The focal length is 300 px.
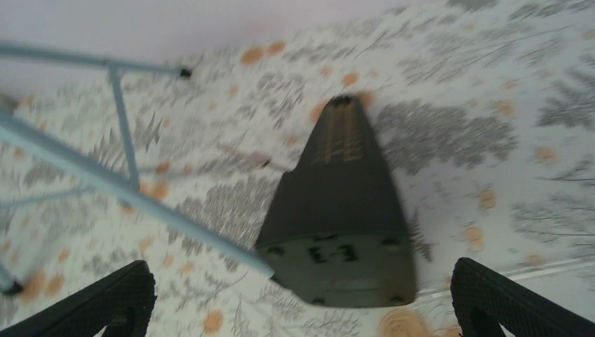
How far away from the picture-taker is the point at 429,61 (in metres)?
0.339

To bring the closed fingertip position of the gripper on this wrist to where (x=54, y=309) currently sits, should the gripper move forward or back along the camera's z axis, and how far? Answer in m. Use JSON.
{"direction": "back", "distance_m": 0.031}

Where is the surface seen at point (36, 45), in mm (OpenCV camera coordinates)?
(-473, -226, 537)

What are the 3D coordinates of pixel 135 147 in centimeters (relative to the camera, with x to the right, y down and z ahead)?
(-24.9, -3.6, 45.5)

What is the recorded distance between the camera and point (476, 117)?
29.0 centimetres

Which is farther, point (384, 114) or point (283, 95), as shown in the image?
point (283, 95)

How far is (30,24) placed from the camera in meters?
0.497

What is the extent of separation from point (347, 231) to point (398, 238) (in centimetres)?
2.7

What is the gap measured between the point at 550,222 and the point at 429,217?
3.39 inches

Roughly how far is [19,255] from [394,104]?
1.822ft

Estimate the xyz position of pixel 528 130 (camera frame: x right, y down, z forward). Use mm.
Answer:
(206, -36, 267)

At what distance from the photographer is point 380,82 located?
35.0cm

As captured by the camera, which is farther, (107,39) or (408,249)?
(107,39)

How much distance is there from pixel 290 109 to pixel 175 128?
7.17 inches

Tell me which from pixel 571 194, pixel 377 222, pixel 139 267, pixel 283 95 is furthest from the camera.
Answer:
pixel 283 95

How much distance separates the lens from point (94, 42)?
51.7 centimetres

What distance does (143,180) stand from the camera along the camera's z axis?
415 millimetres

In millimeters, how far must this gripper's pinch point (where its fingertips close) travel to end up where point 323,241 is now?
74

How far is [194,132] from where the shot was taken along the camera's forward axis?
1.389 feet

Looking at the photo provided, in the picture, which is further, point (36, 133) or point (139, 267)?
point (36, 133)

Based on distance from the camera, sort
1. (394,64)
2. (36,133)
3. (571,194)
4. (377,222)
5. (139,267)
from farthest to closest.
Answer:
(394,64)
(571,194)
(36,133)
(377,222)
(139,267)

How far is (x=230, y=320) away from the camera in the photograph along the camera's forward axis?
0.282 meters

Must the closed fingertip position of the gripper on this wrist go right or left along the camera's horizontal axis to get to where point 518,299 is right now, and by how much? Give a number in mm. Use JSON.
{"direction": "right", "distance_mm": 47}

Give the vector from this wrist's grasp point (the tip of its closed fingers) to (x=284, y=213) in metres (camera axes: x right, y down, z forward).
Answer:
(-0.011, -0.008, 0.093)

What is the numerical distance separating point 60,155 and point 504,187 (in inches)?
13.49

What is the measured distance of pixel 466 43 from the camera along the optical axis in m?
0.333

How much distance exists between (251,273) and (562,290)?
248 mm
